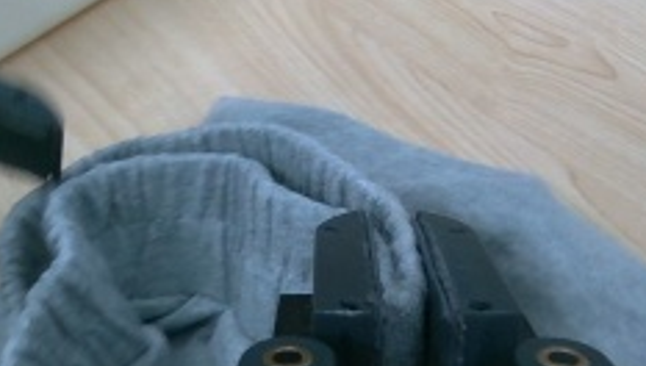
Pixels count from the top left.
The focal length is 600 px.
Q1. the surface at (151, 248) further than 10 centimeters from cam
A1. yep

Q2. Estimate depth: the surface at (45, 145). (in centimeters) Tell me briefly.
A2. I'd say 13.7 centimeters.

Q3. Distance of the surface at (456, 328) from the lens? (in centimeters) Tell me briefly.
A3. It's roughly 7.6 centimeters from the lens.

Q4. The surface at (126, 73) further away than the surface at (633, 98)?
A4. yep

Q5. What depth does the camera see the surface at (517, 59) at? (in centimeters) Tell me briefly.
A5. Estimated at 25.3 centimeters.

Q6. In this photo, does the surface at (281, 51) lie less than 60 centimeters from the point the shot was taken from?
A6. yep

